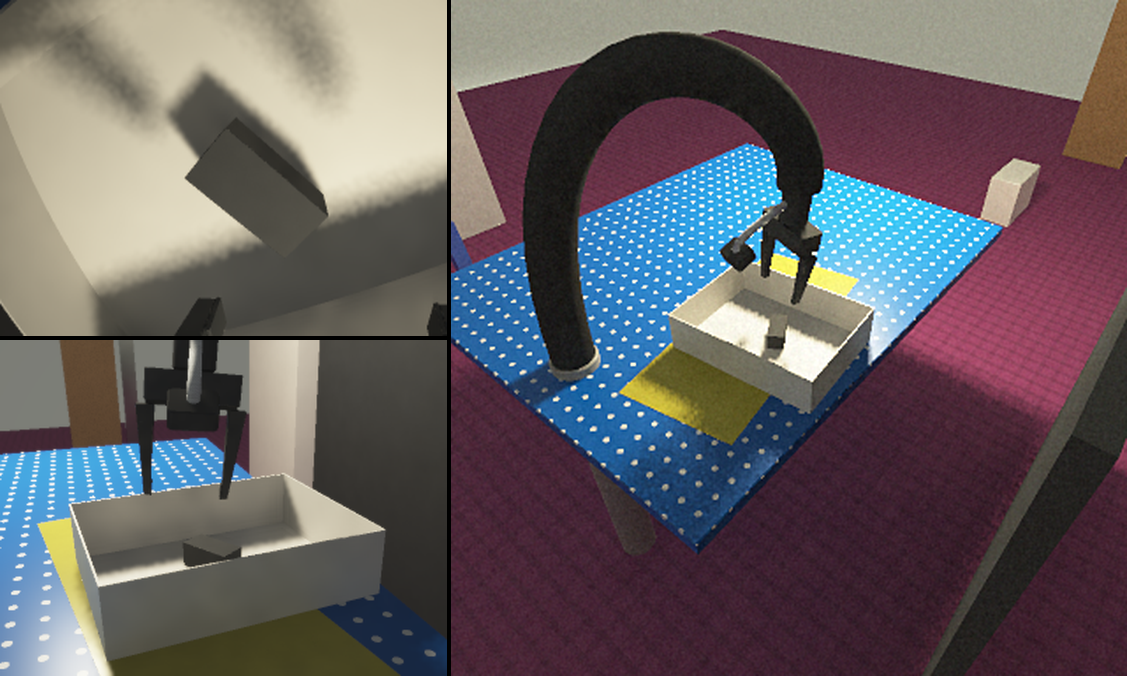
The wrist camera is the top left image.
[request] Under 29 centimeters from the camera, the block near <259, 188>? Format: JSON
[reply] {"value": true}
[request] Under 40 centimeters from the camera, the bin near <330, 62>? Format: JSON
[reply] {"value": true}
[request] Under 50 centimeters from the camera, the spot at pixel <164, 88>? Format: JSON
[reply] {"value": true}
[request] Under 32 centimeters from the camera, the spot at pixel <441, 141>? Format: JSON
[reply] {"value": true}
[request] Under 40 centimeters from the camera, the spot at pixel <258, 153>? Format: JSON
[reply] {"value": true}
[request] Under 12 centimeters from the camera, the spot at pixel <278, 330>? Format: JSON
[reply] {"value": false}
